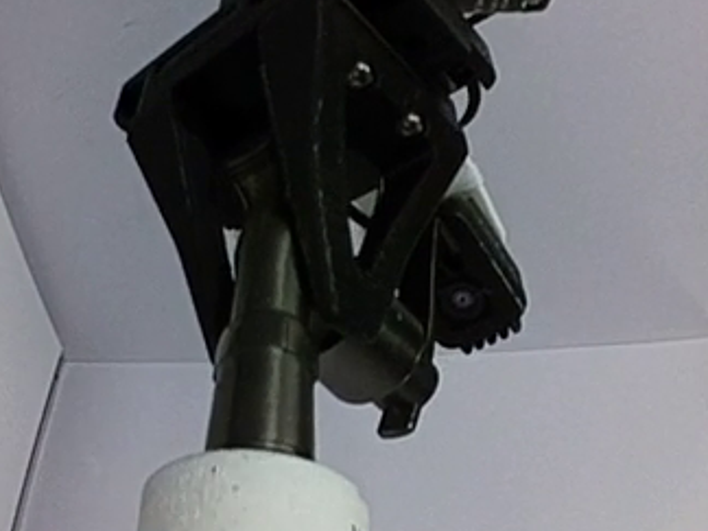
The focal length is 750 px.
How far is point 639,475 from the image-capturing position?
85.0 centimetres

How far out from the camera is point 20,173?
76.3 centimetres

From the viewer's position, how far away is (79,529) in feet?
2.583

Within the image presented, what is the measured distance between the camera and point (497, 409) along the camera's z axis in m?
0.937

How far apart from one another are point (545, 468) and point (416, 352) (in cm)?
75.0

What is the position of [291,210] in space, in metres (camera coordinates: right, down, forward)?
(-0.013, -0.012, 0.159)

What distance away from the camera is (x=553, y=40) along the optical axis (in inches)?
26.93

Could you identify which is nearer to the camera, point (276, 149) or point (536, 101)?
point (276, 149)

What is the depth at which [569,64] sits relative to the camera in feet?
2.304

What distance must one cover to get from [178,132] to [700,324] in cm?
94.8

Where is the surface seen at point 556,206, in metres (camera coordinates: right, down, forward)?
(0.227, -0.065, 0.823)

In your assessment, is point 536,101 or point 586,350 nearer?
point 536,101

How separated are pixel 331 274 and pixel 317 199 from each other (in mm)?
16

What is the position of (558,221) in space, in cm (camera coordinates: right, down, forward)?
(23.3, -4.8, 83.9)

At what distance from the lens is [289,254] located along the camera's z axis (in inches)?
6.12

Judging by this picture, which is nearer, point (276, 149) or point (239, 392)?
point (239, 392)

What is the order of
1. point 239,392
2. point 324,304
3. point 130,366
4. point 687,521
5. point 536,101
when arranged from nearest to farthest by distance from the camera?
point 239,392 < point 324,304 < point 536,101 < point 687,521 < point 130,366

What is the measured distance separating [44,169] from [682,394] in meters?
0.832

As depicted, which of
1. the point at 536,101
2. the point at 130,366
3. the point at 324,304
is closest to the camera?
the point at 324,304

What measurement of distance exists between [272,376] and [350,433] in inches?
32.04

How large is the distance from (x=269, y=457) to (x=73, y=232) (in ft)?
2.568

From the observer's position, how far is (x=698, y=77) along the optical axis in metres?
0.710

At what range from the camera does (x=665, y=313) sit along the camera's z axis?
94.8 cm
